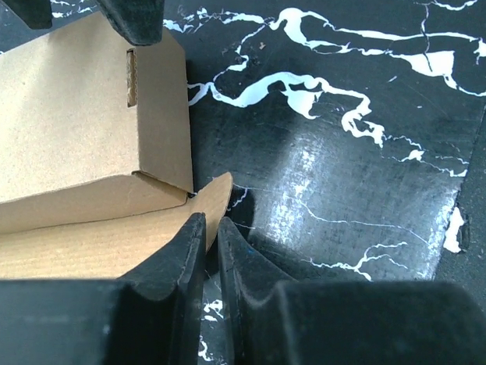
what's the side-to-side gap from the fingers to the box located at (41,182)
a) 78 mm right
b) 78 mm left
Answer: b
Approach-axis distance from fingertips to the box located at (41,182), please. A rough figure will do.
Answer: 17 mm
